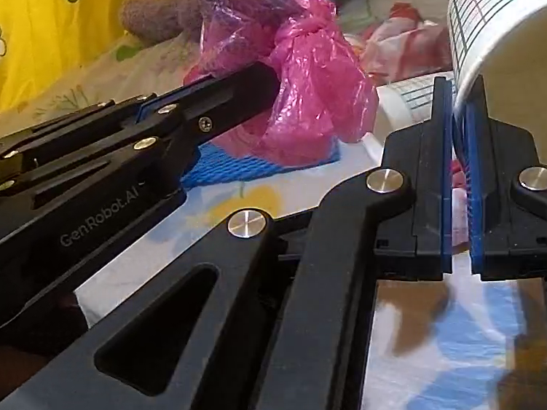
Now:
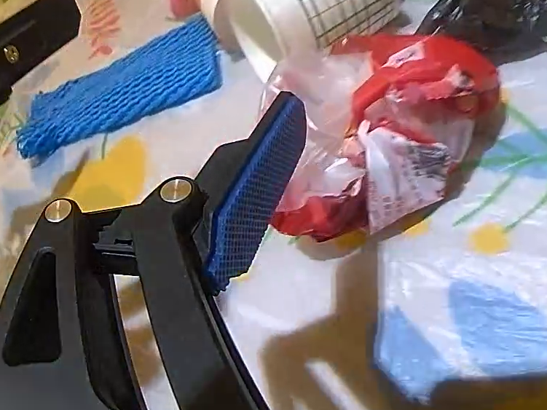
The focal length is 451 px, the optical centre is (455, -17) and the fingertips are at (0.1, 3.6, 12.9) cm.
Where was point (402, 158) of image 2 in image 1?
[465, 205]
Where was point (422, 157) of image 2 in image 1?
[470, 206]
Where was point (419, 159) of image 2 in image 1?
[470, 207]
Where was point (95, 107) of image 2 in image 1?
[236, 161]
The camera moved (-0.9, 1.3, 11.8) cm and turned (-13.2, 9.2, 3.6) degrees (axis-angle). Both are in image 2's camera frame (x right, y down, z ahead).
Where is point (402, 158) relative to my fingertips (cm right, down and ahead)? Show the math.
Same point in image 1: (465, 205)
Lens distortion: too large to triangulate
Depth by eye ~ 14.4 cm
Right of the camera ~ -1.8 cm
Down from the camera ~ 5.9 cm
Offset = (right, down, depth) - fingertips = (-1.8, 5.9, 14.4) - (0.1, 3.6, 12.9) = (-1.9, 2.3, 1.5) cm
Would closing now pinch that exact spot? no
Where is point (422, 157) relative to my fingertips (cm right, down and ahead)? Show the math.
Same point in image 1: (470, 206)
Lens distortion: too large to triangulate
Depth by eye ~ 14.7 cm
Right of the camera ~ -1.2 cm
Down from the camera ~ 6.0 cm
Offset = (right, down, depth) - fingertips = (-1.2, 6.0, 14.7) - (0.1, 3.6, 12.9) = (-1.3, 2.4, 1.8) cm
Would closing now pinch that exact spot? no
